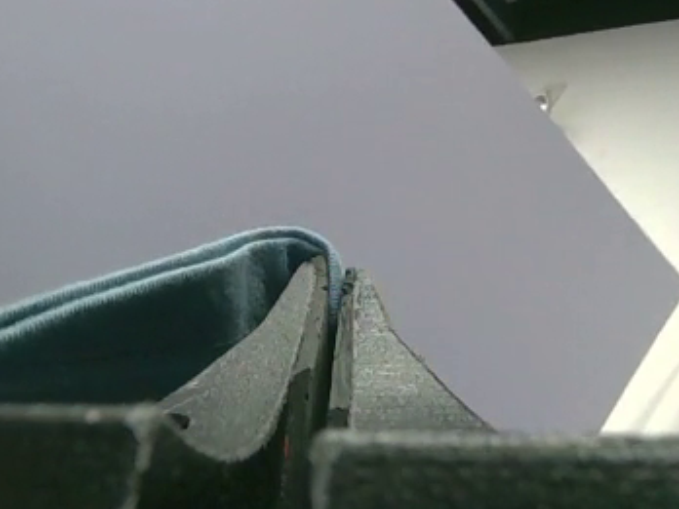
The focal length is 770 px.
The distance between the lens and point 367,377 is 91 millimetres.
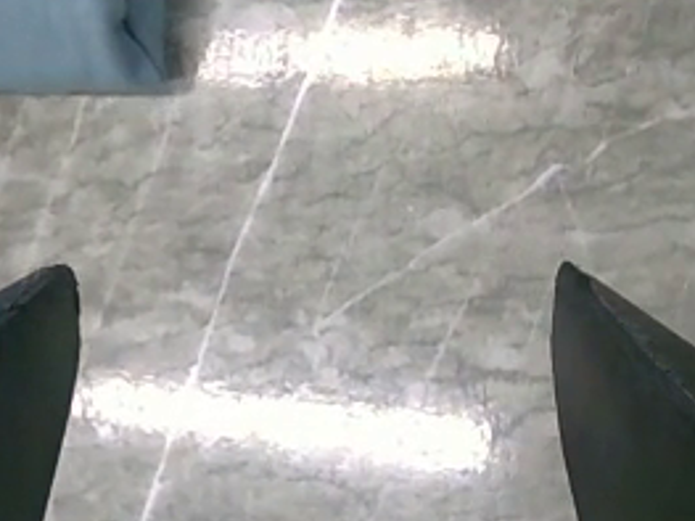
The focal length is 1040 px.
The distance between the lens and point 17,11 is 342 millimetres.
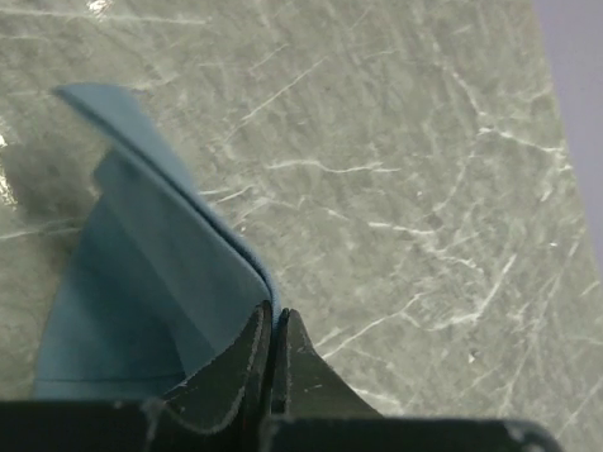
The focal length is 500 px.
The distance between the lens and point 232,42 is 313 millimetres.
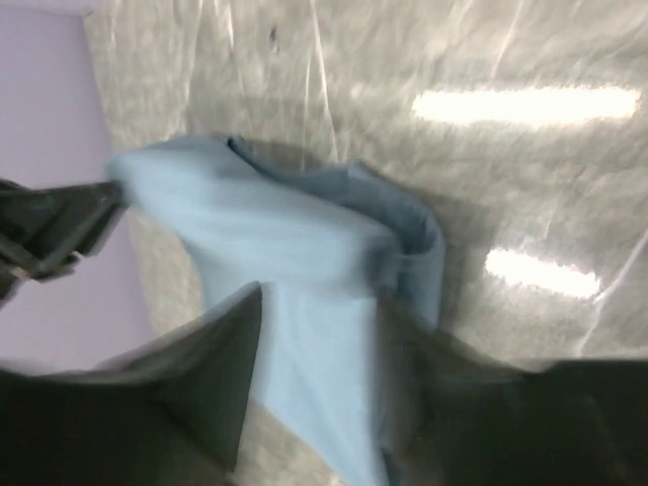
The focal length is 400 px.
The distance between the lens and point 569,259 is 165 millimetres.
